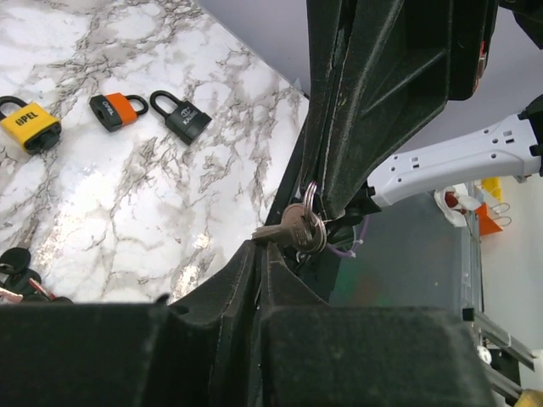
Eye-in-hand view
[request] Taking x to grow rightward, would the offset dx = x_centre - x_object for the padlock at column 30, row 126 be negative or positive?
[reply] positive
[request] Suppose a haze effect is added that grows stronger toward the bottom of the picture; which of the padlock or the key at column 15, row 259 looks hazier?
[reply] the key
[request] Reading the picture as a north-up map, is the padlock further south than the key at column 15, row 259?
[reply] no
